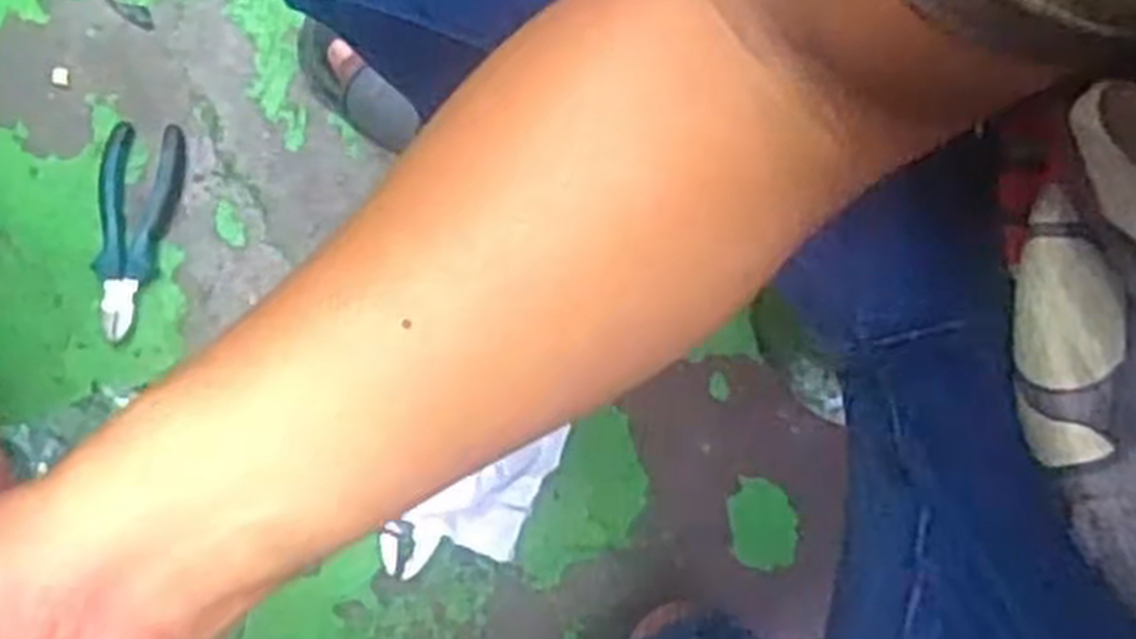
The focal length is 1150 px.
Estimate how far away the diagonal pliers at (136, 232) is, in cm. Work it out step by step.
Opposite edges: (128, 123), (109, 343)
Real span parallel to the image plane ≈ 15.7 cm
Apparent span = √((128 − 109)² + (343 − 123)²) = 221 px
Distance = focal length × real span / apparent span = 1150 × 15.7 / 221 = 81.7 cm
